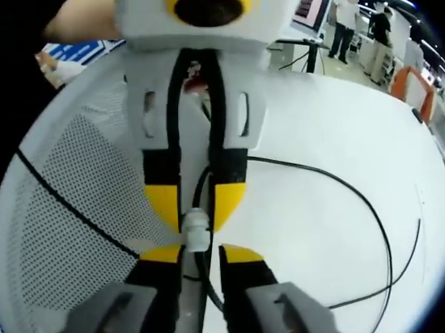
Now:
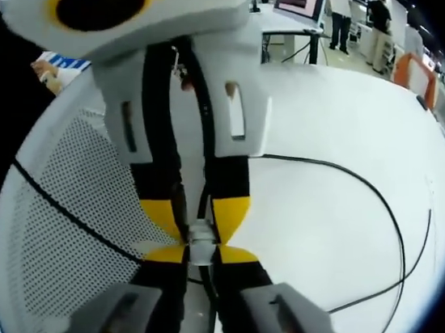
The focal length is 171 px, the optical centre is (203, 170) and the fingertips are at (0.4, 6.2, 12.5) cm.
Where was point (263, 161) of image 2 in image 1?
[256, 164]
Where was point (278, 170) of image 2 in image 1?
[270, 173]
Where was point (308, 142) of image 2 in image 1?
[300, 148]
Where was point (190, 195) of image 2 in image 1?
[186, 186]
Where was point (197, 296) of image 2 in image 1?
[190, 295]
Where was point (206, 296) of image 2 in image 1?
[198, 294]
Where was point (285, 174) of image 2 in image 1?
[276, 177]
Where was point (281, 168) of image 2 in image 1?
[273, 172]
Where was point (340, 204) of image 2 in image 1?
[328, 210]
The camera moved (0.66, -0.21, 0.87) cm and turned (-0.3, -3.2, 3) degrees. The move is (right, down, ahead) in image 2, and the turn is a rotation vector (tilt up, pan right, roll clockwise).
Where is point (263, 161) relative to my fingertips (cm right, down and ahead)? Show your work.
Same point in image 1: (256, 164)
Lens distortion: small
With the camera's turn undone = (256, 164) rotated by (0.3, 3.2, -3) degrees = (266, 160)
Disparity in x = 266 - 263 = 3 px, too small to triangulate
Estimated depth ≈ 27.6 cm
Right of the camera ≈ 10.1 cm
Down from the camera ≈ -1.6 cm
From the fingertips = (right, down, depth) - fingertips = (10.1, -1.6, 27.6) - (0.4, 6.2, 12.5) = (9.7, -7.8, 15.1) cm
Between the fingers? no
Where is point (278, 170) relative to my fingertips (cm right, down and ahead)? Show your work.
Same point in image 1: (270, 173)
Lens distortion: small
With the camera's turn undone = (270, 173) rotated by (0.3, 3.2, -3) degrees = (281, 168)
Disparity in x = 281 - 278 = 3 px, too small to triangulate
Estimated depth ≈ 26.1 cm
Right of the camera ≈ 12.3 cm
Down from the camera ≈ -0.1 cm
From the fingertips = (right, down, depth) - fingertips = (12.3, -0.1, 26.1) - (0.4, 6.2, 12.5) = (11.9, -6.3, 13.6) cm
Between the fingers? no
